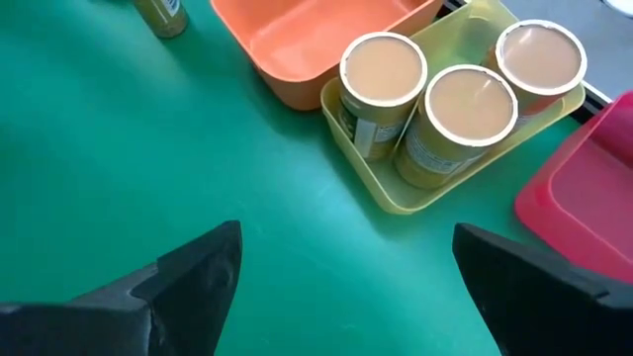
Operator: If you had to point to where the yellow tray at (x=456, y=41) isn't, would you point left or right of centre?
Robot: left
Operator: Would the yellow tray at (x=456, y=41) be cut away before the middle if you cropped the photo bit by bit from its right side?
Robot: yes
